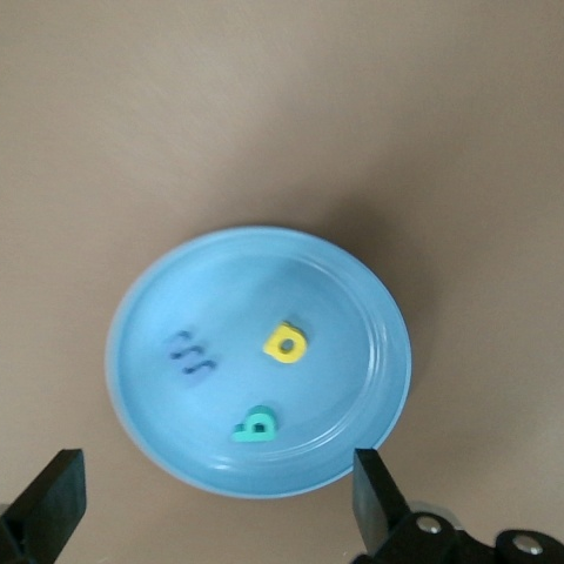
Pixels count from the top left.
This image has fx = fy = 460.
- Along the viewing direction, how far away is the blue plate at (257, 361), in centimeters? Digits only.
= 32.1
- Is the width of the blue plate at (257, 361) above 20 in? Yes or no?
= no
